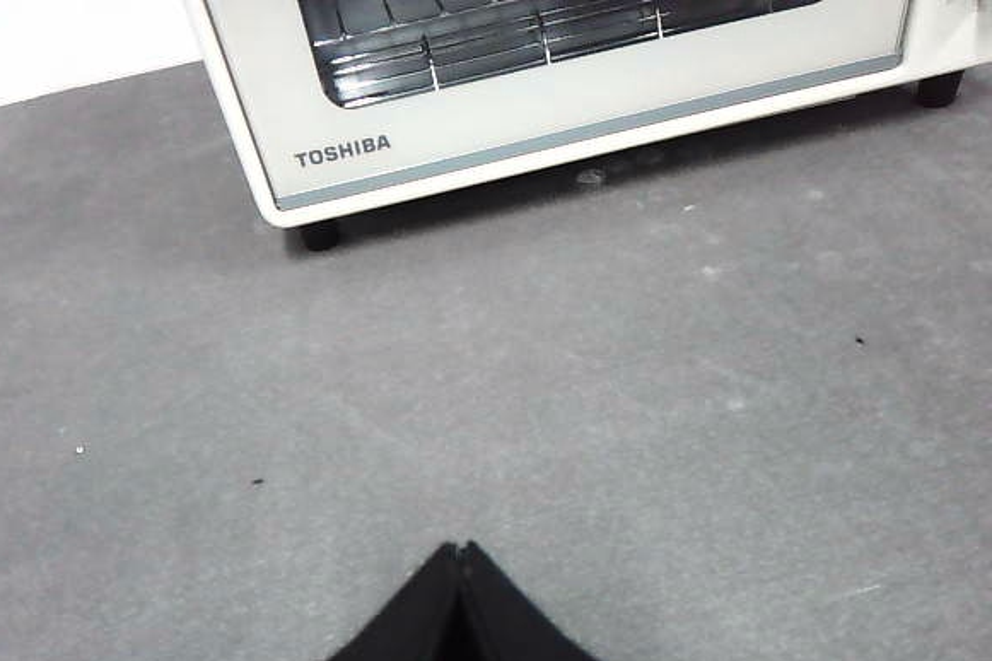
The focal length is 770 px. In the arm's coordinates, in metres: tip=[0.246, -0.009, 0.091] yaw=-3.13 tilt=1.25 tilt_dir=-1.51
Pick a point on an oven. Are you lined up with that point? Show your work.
Oven: at (583, 87)
Going straight down, the gripper lands: below the image
Error right in the image ≈ 0.054 m
Error up in the image ≈ 0.281 m
Image right, in the arm's axes = (cos(yaw), sin(yaw)) = (cos(-3.13), sin(-3.13)) = (-1.000, -0.012)
Image up, in the arm's axes = (-sin(yaw), cos(yaw)) = (0.012, -1.000)
Move = error right × image right + error up × image up = 0.054 × (-1.000, -0.012) + 0.281 × (0.012, -1.000) = (-0.051, -0.282) m
New position = tip + move = (0.246, -0.009) + (-0.051, -0.282) = (0.195, -0.291) m
Length of the move = √((-0.051)² + (-0.282)²) = 0.287 m
Lined up (within 0.02 m)? 0.287 ≥ 0.02, so no
